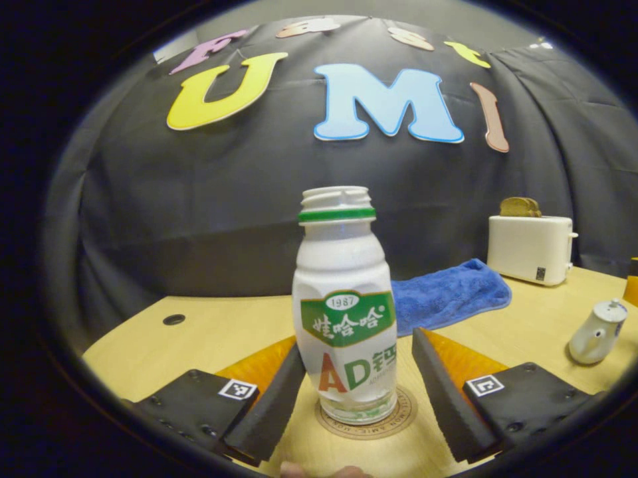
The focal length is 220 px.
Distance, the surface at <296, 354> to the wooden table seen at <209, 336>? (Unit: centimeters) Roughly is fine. 29 cm
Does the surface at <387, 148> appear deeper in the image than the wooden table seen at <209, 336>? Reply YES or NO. YES
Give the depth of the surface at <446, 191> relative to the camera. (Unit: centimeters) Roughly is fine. 44 cm
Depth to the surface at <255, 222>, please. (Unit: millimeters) 452 mm
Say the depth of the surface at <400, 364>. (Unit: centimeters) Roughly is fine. 20 cm
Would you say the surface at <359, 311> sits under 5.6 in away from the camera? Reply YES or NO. YES
